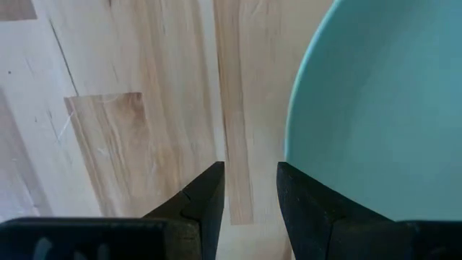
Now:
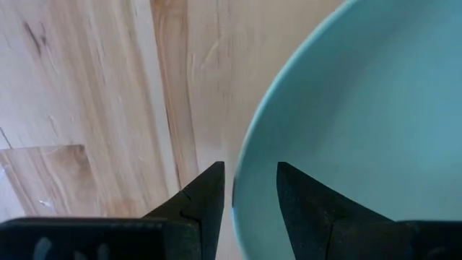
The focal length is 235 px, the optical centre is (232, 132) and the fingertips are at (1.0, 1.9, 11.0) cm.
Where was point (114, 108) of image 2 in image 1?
[171, 56]
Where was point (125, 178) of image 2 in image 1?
[176, 126]
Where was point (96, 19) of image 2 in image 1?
out of view
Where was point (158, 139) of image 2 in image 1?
[208, 87]
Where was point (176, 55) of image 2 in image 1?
[230, 3]
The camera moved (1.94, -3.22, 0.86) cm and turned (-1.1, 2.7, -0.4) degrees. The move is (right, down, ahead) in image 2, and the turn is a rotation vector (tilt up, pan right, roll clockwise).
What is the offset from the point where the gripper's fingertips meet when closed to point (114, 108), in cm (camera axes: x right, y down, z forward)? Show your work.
Same point in image 1: (171, 56)
Lens distortion: small
Without the rotation = (171, 56) rotated by (1.1, -2.7, 0.4) degrees = (159, 49)
Shift in y = 49 - 108 = -59 px
Pixels from centre = 49 - 132 = -83 px
Depth = (focal length * move down - pixels from centre * move ahead) / shift = (235 * (-3.22) - (-83) * 0.86) / (-59) = (-756.7 - (-71.38)) / (-59) = -685.32 / (-59) = 11.6 cm
Right of the camera = (x - centre x) * depth / focal length = (114 - 232) * 11.6 / 235 = -5.8 cm
Down from the camera = (y - centre y) * depth / focal length = (108 - 132) * 11.6 / 235 = -1.2 cm
Offset = (right, down, depth) - fingertips = (-5.8, -1.2, 11.6) - (1.0, 1.9, 11.0) = (-6.8, -3.1, 0.6) cm
Between the fingers? no
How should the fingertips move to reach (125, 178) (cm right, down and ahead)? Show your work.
Same point in image 1: (176, 126)
Lens distortion: small
Without the rotation = (176, 126) rotated by (1.1, -2.7, 0.4) degrees = (164, 121)
Shift in y = 121 - 178 = -57 px
Pixels from centre = 121 - 132 = -11 px
Depth = (focal length * move down - pixels from centre * move ahead) / shift = (235 * (-3.22) - (-11) * 0.86) / (-57) = (-756.7 - (-9.46)) / (-57) = -747.24 / (-57) = 13.1 cm
Right of the camera = (x - centre x) * depth / focal length = (125 - 232) * 13.1 / 235 = -6.0 cm
Down from the camera = (y - centre y) * depth / focal length = (178 - 132) * 13.1 / 235 = 2.6 cm
Offset = (right, down, depth) - fingertips = (-6.0, 2.6, 13.1) - (1.0, 1.9, 11.0) = (-7.0, 0.7, 2.1) cm
Between the fingers? no
